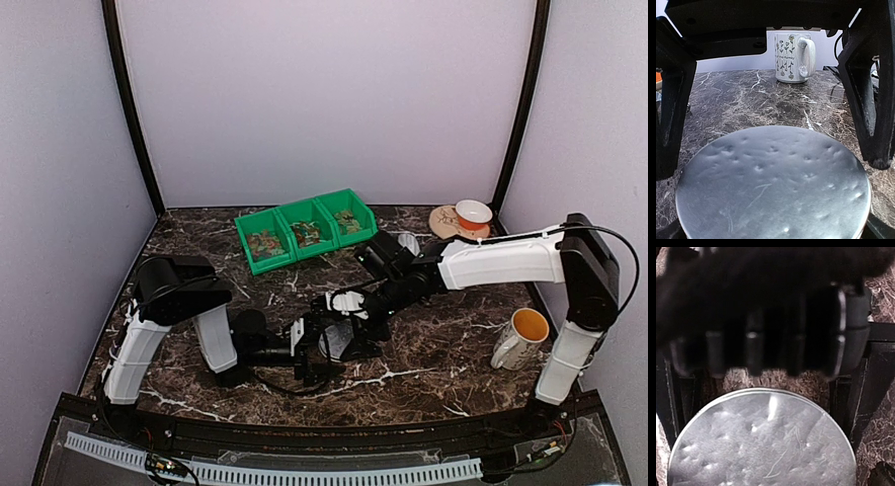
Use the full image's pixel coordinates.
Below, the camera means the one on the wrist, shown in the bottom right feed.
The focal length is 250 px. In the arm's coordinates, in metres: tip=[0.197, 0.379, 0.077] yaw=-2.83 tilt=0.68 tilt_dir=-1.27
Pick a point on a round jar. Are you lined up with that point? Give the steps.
Round jar: at (763, 463)
Going straight down, the gripper lands at: (763, 480)
Gap right in the image ≈ 0.000 m
Gap up in the image ≈ 0.007 m
Image right, in the arm's axes = (cos(yaw), sin(yaw)) = (cos(-2.83), sin(-2.83)) = (-0.952, -0.307)
Image up, in the arm's axes = (-sin(yaw), cos(yaw)) = (0.307, -0.952)
Move = gap right × image right + gap up × image up = 0.000 × (-0.952, -0.307) + 0.007 × (0.307, -0.952) = (0.002, -0.007) m
Goal = tip + move = (0.197, 0.379) + (0.002, -0.007) = (0.199, 0.372) m
Length of the move = √(0.002² + (-0.007)²) = 0.007 m
Lined up (within 0.02 m)? 0.007 < 0.02, so yes
